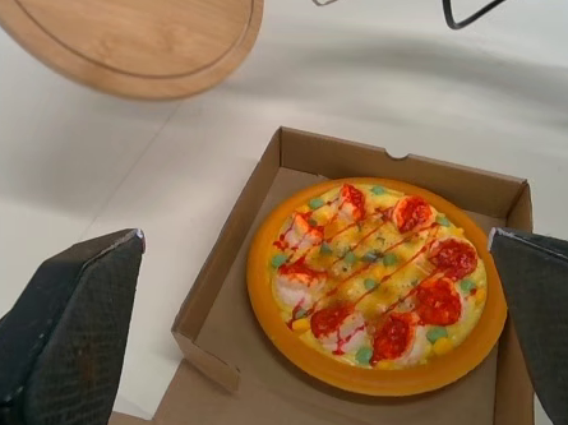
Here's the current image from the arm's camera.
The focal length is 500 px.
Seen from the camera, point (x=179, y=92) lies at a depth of 30.8 cm.
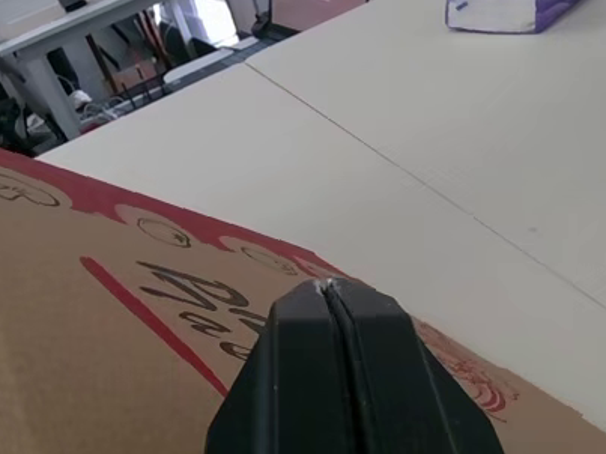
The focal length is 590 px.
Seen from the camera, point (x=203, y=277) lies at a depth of 16.2 cm.
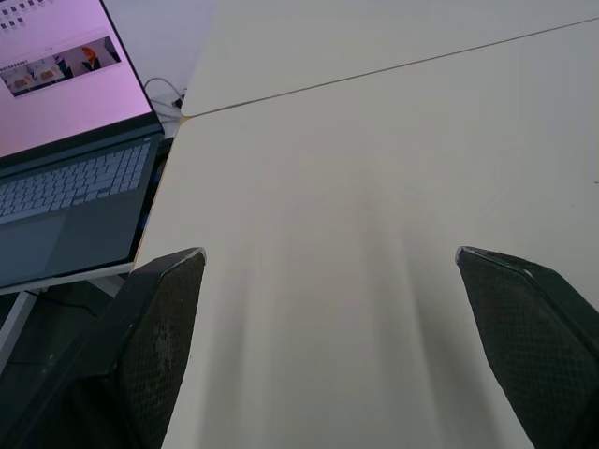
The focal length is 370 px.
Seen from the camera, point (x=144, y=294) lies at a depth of 6.7 cm.
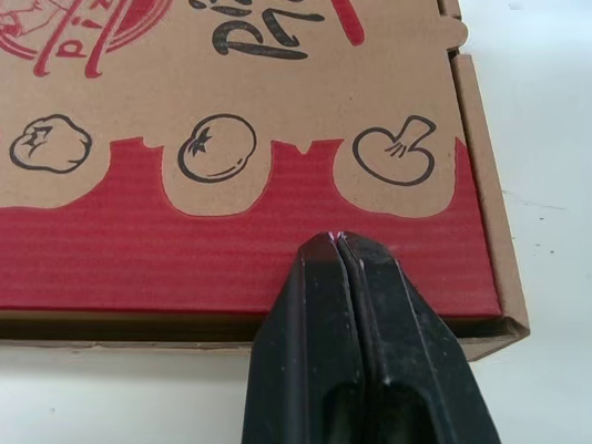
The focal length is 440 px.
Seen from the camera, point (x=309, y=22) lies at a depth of 13.3 cm.
